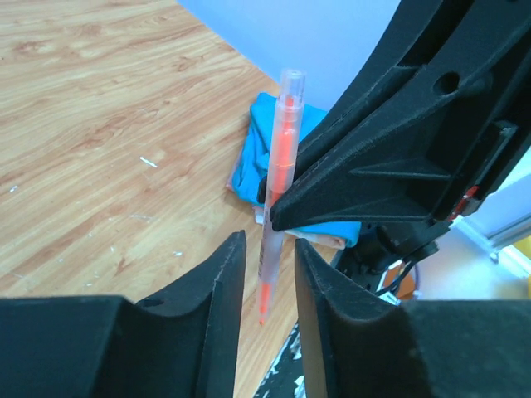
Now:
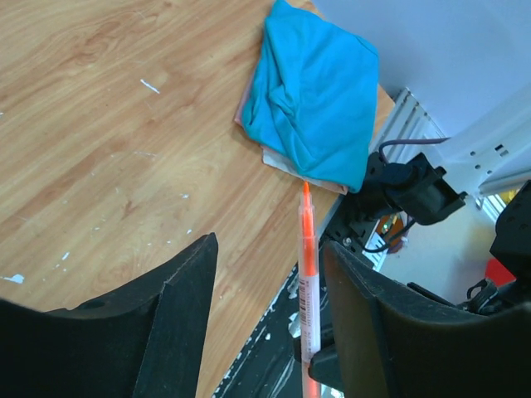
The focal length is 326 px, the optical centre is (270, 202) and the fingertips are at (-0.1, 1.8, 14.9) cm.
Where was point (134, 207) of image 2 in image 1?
[128, 264]
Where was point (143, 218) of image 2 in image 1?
[136, 274]
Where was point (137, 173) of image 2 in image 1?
[132, 234]
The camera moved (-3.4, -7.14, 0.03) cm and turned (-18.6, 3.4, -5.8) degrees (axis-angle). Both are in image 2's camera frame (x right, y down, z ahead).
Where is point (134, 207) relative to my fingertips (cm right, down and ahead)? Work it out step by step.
In image 1: (128, 264)
Lens distortion: small
Corrected for the turn = (128, 264) rotated by (18.6, -3.4, 5.8) degrees = (104, 141)
Shift in y = 141 - 207 = -66 px
Pixels from centre = 141 - 202 = -61 px
Depth = (focal length · move down - pixels from centre · move ahead) / shift = (326 · (-7.14) - (-61) · 0.03) / (-66) = (-2327.64 - (-1.83)) / (-66) = -2325.81 / (-66) = 35.2 cm
Right of the camera = (x - centre x) · depth / focal length = (134 - 270) · 35.2 / 326 = -14.7 cm
Down from the camera = (y - centre y) · depth / focal length = (207 - 202) · 35.2 / 326 = 0.5 cm
Offset = (right, down, depth) - fingertips = (-14.7, 0.5, 35.2) - (-0.1, 1.8, 14.9) = (-14.6, -1.3, 20.3) cm
Between the fingers? no
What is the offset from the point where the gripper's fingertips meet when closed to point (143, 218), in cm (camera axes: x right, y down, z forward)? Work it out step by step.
In image 1: (136, 274)
Lens distortion: small
Corrected for the turn = (136, 274) rotated by (18.6, -3.4, 5.8) degrees = (113, 152)
Shift in y = 152 - 218 = -66 px
Pixels from centre = 152 - 202 = -50 px
Depth = (focal length · move down - pixels from centre · move ahead) / shift = (326 · (-7.14) - (-50) · 0.03) / (-66) = (-2327.64 - (-1.5)) / (-66) = -2326.14 / (-66) = 35.2 cm
Right of the camera ≈ -13.9 cm
Down from the camera ≈ 1.8 cm
Offset = (right, down, depth) - fingertips = (-13.9, 1.8, 35.2) - (-0.1, 1.8, 14.9) = (-13.8, 0.0, 20.3) cm
Between the fingers? no
